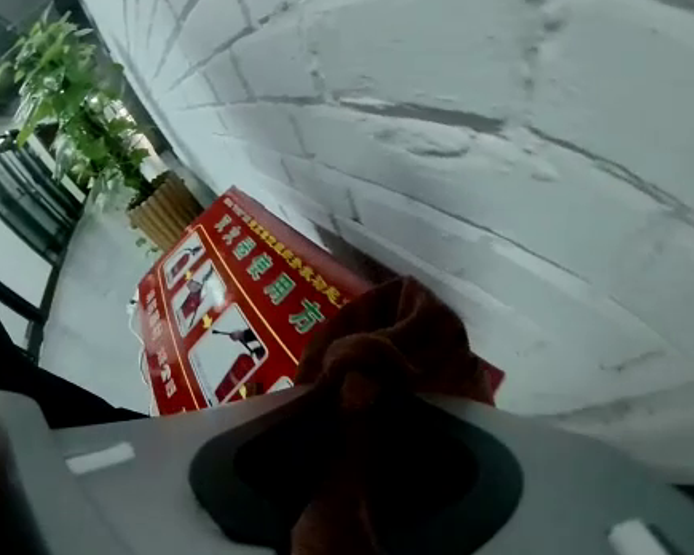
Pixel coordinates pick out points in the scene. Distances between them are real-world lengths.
- point (244, 314) → point (185, 402) length: 80 mm
- point (487, 64) distance from point (412, 171): 72 mm
- estimated depth of point (227, 101): 246 mm
- point (185, 402) depth value: 149 mm
- sensor-to-point (412, 171) distance: 129 mm
- closest to lens, point (244, 314) or point (487, 64): Point (487, 64)
- point (370, 126) depth (from camera): 126 mm
- est. distance point (370, 126) to point (227, 101): 241 mm
